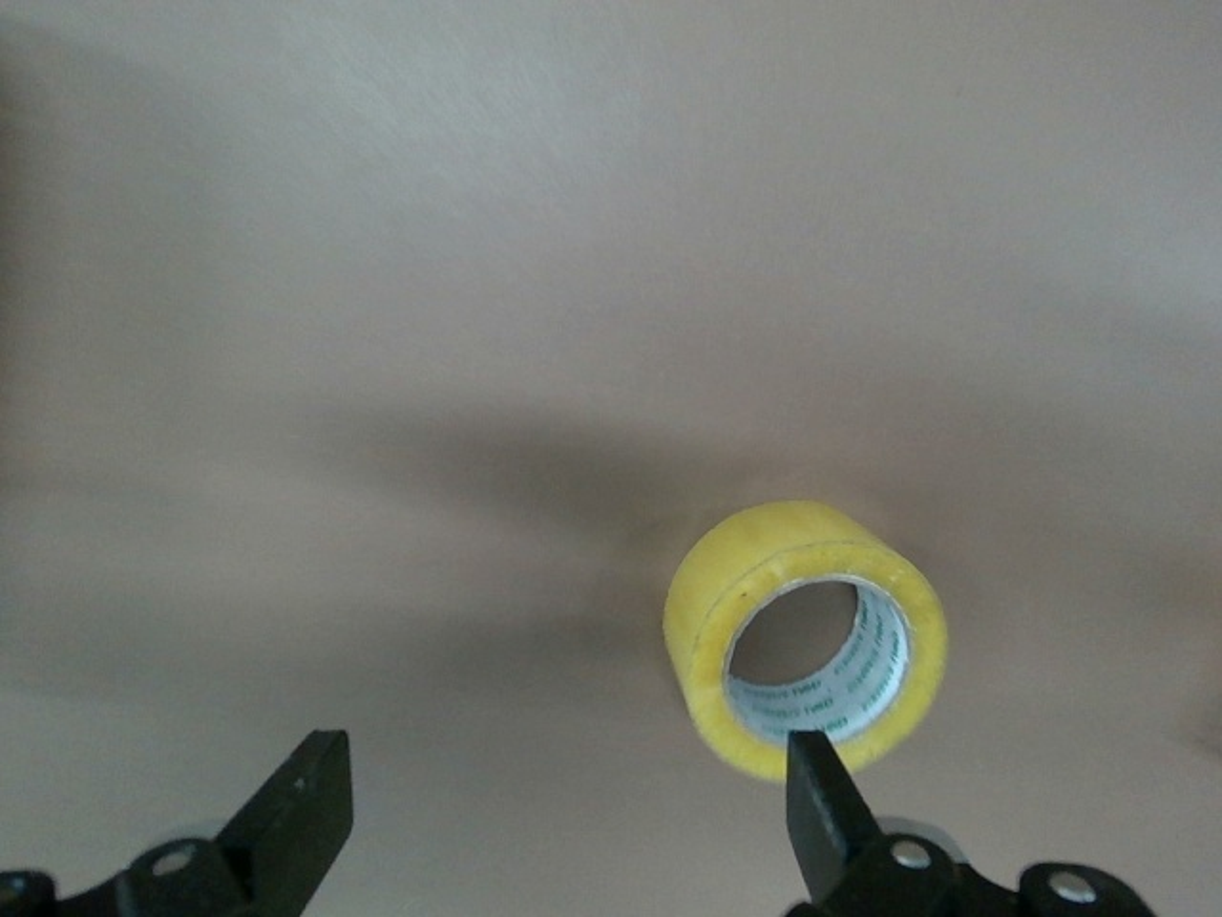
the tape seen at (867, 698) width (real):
108 millimeters.
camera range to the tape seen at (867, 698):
327 millimeters.
